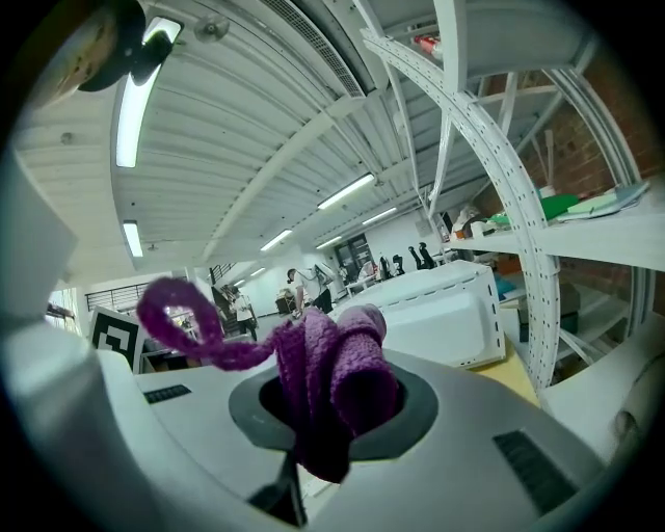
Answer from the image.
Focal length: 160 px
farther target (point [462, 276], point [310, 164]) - Point [310, 164].
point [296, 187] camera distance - 2.78 m.
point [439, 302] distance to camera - 0.30 m.
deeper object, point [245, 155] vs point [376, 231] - Point [376, 231].
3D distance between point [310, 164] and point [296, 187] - 0.62 m.
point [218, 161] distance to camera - 1.50 m.
